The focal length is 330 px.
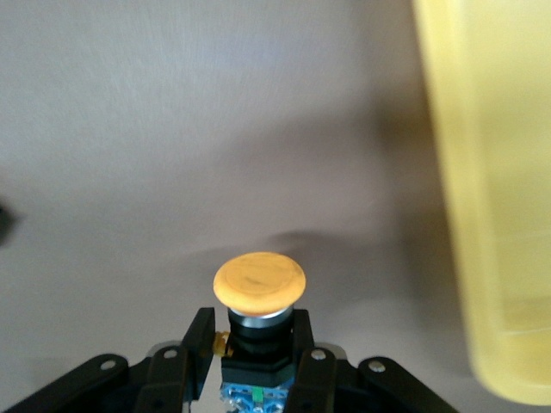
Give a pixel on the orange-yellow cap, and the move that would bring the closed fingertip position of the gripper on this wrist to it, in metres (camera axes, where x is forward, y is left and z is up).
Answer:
[258, 283], offset (-0.021, -0.003, 0.027)

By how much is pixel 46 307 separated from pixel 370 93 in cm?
24.8

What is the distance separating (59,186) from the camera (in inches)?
7.74

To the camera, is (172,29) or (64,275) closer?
(172,29)

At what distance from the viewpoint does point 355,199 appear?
7.15 inches

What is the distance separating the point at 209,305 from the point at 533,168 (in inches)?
7.77

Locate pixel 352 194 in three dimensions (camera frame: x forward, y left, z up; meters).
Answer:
(0.181, -0.041, 0.007)

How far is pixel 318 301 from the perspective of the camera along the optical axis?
20.5 centimetres

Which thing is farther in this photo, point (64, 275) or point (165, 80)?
point (64, 275)

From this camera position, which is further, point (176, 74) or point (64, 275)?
point (64, 275)

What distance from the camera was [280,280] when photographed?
143 mm

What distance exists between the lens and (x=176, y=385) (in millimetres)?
97

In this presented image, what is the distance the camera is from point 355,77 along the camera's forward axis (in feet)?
0.53

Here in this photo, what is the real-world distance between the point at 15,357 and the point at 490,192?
13.15 inches

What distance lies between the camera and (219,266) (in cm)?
20.4

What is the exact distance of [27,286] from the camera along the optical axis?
223 mm

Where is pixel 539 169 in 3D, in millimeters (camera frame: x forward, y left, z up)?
(167, -132, 20)

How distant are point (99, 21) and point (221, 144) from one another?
0.278ft
